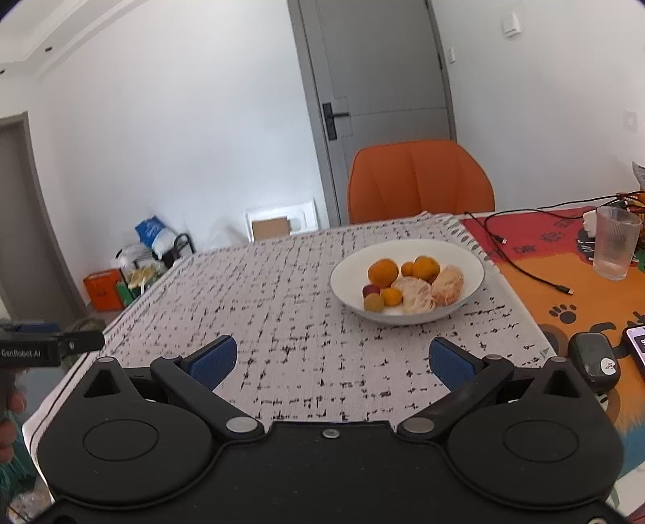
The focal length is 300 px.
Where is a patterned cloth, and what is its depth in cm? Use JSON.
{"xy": [310, 361], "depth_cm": 32.2}
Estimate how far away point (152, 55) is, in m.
1.422
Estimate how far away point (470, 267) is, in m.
0.381
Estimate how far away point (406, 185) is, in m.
0.915
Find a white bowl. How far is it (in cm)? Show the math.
Position in the image: (348, 281)
Edge pixels: (330, 285), (483, 279)
Size in pixels = sqrt((483 - 330)^2 + (285 - 279)^2) = 153 px
Physical size: about 19.5 cm
Distance = focal length * physical size / size in pixels = 300 * 19.5 / 153 = 38.2 cm
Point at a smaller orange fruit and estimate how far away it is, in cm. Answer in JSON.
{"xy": [393, 297], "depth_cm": 37.3}
